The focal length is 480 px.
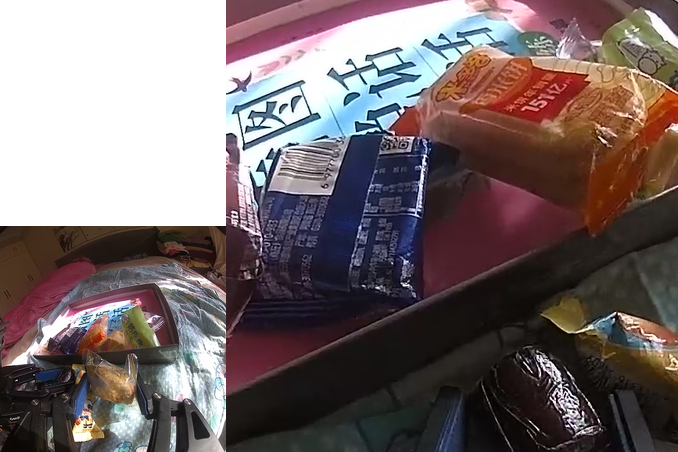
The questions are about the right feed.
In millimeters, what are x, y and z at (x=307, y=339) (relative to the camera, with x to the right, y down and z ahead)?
(-44, 32, 138)

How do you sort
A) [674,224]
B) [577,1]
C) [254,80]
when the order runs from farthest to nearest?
[577,1] > [254,80] > [674,224]

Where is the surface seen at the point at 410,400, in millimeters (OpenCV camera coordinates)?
(-13, 48, 128)

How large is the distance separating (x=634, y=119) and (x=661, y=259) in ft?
0.18

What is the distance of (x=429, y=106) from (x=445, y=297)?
83mm

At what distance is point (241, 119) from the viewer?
208 millimetres

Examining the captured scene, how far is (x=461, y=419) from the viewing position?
10.6 centimetres

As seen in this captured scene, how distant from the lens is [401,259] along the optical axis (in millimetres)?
130

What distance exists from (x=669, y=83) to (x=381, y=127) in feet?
0.38

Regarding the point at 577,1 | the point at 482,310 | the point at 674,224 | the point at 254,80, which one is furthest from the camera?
the point at 577,1

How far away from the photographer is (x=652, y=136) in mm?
126

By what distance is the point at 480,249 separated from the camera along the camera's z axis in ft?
0.51

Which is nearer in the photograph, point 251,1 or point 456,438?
point 456,438

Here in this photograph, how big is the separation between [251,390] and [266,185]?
0.221 feet

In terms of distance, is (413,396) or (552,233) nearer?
(413,396)

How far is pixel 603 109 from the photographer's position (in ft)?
0.41

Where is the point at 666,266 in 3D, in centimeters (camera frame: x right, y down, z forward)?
(7.2, 1.3, 15.2)

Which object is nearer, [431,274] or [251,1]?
[431,274]

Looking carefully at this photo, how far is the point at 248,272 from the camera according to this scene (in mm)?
116

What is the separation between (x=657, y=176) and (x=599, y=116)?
36 mm

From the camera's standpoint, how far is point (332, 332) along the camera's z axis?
0.452 feet

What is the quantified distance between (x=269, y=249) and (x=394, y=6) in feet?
0.63

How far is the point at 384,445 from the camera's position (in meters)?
0.12
